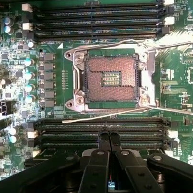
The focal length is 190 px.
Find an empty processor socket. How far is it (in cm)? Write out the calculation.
Position in the image: (110, 78)
Opposite edges: (84, 80), (138, 78)
Span in pixels = sqrt((138 - 84)**2 + (80 - 78)**2) = 54 px
Physical span ~ 5.8 cm
Depth = focal length * physical span / span in pixels = 190 * 5.8 / 54 = 20.4 cm
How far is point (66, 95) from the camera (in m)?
0.215
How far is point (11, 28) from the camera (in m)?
0.213
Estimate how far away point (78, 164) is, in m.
0.100
